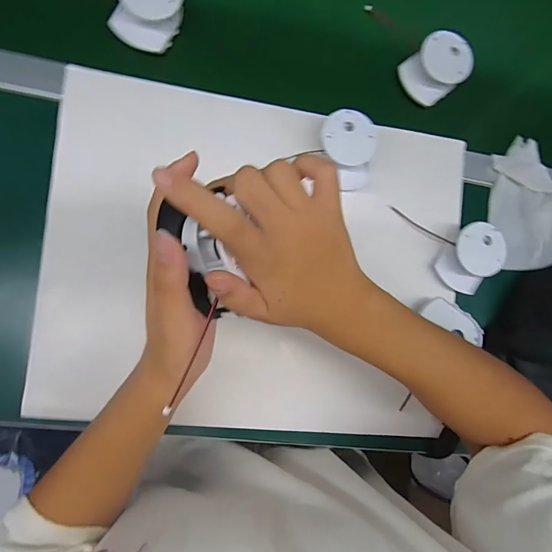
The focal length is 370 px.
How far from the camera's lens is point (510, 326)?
1.526 feet

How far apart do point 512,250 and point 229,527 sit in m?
0.463

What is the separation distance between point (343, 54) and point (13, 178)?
840 millimetres

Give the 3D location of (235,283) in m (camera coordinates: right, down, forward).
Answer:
(-0.024, 0.006, 0.225)

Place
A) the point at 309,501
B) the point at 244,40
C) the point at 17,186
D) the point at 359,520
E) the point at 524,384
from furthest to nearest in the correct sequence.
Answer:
the point at 244,40 > the point at 17,186 > the point at 524,384 > the point at 309,501 > the point at 359,520

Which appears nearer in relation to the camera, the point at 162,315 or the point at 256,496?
the point at 162,315

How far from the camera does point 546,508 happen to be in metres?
0.238

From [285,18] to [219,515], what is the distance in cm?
102.1

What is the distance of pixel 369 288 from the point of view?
0.288 meters

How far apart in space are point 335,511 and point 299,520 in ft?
0.112

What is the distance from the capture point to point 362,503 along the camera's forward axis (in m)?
0.286

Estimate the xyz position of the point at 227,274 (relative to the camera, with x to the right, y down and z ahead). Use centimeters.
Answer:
(-2.9, 0.1, 22.2)

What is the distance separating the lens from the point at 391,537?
0.786ft

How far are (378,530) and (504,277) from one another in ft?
1.198

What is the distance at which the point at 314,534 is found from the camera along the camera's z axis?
0.240 metres

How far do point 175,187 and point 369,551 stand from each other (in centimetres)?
25.7

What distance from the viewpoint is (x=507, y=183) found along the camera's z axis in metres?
0.489

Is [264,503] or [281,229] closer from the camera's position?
[281,229]

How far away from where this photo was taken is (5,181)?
0.663 meters

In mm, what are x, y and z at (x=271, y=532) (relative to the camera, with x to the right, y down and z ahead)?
(-2, 181, 240)

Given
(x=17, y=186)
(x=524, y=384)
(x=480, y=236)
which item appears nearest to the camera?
(x=524, y=384)

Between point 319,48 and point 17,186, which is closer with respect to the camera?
point 17,186

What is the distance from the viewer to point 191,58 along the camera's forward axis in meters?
0.918
